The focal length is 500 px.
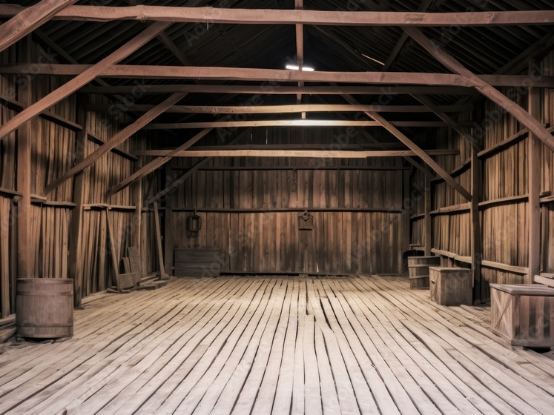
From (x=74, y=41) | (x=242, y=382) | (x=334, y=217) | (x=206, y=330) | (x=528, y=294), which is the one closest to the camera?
(x=242, y=382)

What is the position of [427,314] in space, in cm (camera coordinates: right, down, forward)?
(256, 182, 835)

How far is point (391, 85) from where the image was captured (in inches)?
403

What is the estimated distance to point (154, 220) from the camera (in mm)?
15069

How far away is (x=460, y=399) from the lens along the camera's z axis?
4.09 m

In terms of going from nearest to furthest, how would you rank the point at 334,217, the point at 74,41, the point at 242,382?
the point at 242,382 → the point at 74,41 → the point at 334,217

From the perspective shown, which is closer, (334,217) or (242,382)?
(242,382)

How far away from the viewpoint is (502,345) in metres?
5.99

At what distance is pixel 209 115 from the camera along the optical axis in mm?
15015

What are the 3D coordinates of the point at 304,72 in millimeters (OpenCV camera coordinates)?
(400, -1955, 7180)

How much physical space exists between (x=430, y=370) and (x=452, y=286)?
4.62 metres

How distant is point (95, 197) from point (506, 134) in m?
8.22

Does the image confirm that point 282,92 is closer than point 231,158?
Yes

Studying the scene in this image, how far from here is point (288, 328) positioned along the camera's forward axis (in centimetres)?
717

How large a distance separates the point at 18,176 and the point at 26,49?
192 centimetres

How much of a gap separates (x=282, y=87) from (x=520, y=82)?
13.3 feet

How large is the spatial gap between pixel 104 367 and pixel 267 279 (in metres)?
9.55

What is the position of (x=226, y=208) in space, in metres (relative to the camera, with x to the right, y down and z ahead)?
(-1.57, 0.03, 15.75)

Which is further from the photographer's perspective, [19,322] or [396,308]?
[396,308]

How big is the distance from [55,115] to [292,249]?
8.61 meters

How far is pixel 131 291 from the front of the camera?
38.6ft

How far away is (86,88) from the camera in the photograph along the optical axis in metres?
9.13

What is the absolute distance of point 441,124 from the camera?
11272 millimetres
